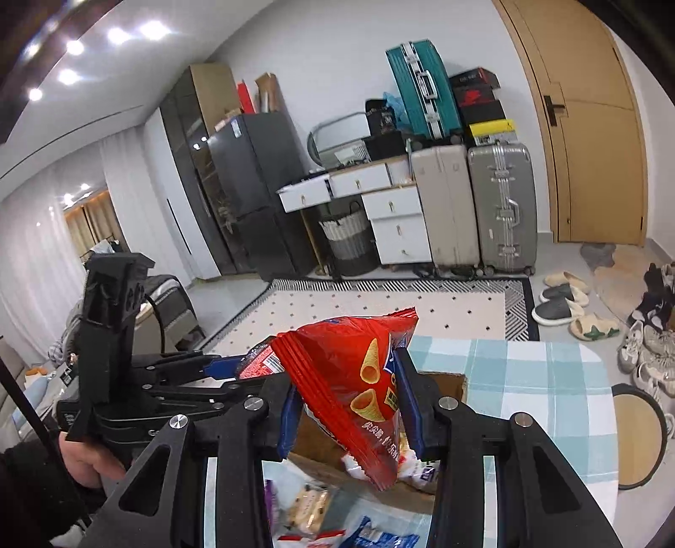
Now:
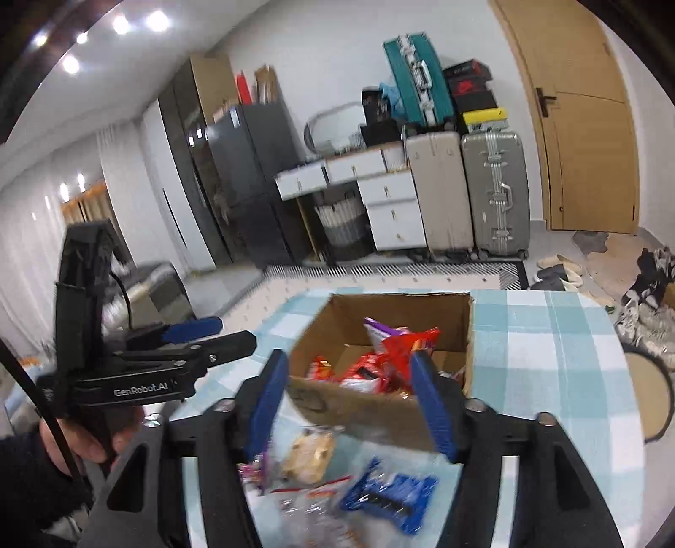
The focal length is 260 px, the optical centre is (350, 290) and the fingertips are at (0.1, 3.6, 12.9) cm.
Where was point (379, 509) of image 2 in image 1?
out of view
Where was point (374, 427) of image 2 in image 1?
[365, 490]
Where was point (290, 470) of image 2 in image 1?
[293, 520]
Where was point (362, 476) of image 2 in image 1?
[353, 532]
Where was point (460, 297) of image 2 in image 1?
[456, 378]
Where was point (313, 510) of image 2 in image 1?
out of view
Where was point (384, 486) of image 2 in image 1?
[373, 542]
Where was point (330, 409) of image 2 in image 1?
[324, 476]
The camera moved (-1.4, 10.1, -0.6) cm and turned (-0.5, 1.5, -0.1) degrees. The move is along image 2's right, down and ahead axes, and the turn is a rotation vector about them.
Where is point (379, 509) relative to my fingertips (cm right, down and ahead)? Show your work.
In image 1: out of view, so can't triangulate
Depth by eye ≈ 18.6 cm
Right of the camera ≈ 2.9 cm
Down from the camera ≈ 21.5 cm
From the fingertips = (right, down, depth) - fingertips = (2.9, 21.5, 18.6) - (0.1, 3.6, 12.9) = (2.8, 17.9, 5.7) cm
Would closing now pinch that exact spot? no
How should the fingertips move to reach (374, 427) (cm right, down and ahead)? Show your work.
In image 1: (365, 490)
Lens distortion: too large to triangulate
Depth by eye ≈ 24.9 cm
Right of the camera ≈ 2.6 cm
Down from the camera ≈ 14.6 cm
From the fingertips = (right, down, depth) - fingertips = (2.6, 14.6, 24.9) - (0.1, 3.6, 12.9) = (2.5, 11.0, 12.0) cm
Would closing now pinch that exact spot? no
